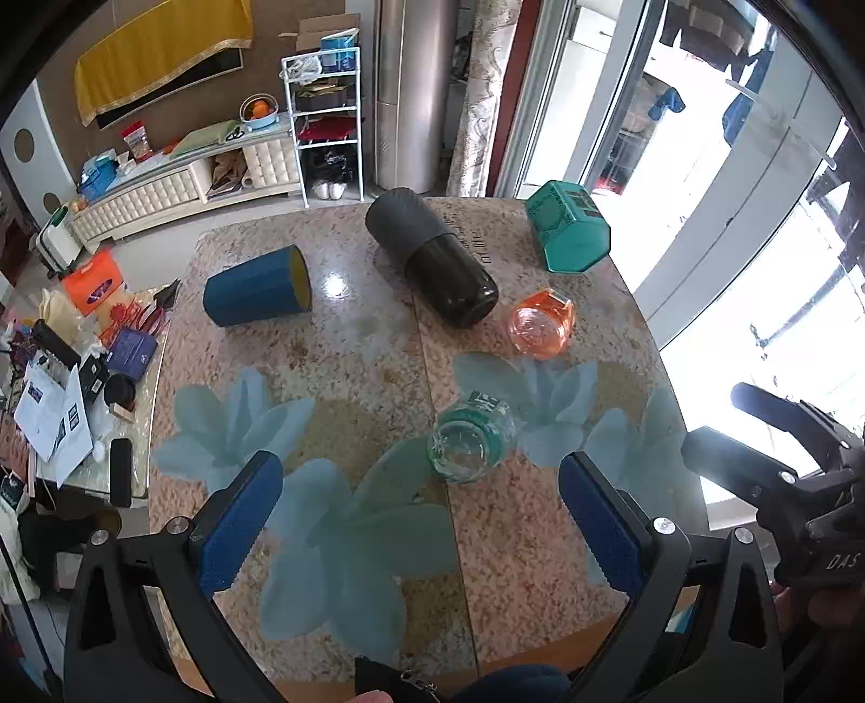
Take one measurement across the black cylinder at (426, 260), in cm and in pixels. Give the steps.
Physical span ≈ 7.0 cm
Edge pixels: (406, 278), (456, 236)
Apparent span = √((456 − 406)² + (278 − 236)²) = 65 px
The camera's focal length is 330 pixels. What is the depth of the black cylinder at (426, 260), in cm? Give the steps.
Depth = focal length × physical span / apparent span = 330 × 7.0 / 65 = 35.5 cm
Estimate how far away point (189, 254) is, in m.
1.380
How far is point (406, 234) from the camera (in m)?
0.340
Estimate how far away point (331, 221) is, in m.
0.441
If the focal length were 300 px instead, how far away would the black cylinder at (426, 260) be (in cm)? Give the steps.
Depth = focal length × physical span / apparent span = 300 × 7.0 / 65 = 32.3 cm
